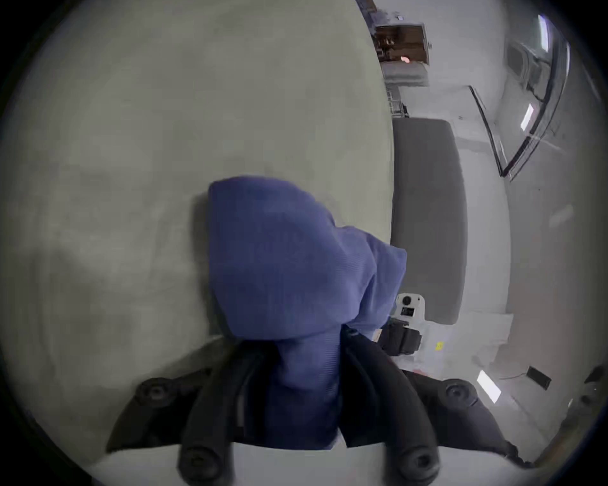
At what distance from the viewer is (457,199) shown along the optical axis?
81.9 centimetres

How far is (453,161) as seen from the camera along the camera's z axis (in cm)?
85.6

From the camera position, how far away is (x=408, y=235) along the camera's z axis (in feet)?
3.103

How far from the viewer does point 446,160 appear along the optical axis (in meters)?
0.881

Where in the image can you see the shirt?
(281, 255)

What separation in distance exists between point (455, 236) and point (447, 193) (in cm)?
26.9

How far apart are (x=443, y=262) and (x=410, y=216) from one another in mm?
334

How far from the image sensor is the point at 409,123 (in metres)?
1.051

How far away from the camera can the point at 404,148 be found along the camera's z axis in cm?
104.8

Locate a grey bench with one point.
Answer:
[427, 212]

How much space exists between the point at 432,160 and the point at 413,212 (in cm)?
41.9

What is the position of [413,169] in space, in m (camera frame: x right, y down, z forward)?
(0.722, -0.486, 0.994)

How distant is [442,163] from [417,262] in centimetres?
69.0

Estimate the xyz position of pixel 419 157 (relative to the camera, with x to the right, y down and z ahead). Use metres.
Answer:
(0.783, -0.578, 0.985)

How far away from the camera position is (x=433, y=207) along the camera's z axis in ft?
2.934

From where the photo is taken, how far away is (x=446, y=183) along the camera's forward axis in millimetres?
868
